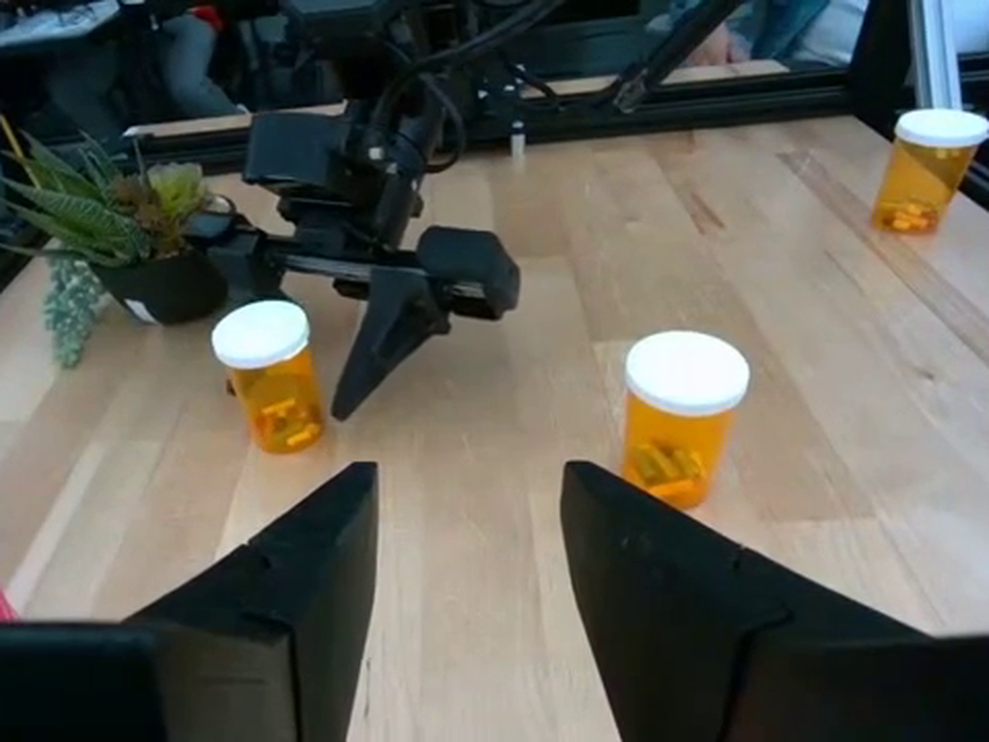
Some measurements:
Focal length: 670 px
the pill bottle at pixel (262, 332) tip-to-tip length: 0.075 metres
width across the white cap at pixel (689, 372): 0.044 metres
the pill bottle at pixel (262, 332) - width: 0.037 metres
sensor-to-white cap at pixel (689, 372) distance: 0.256 metres
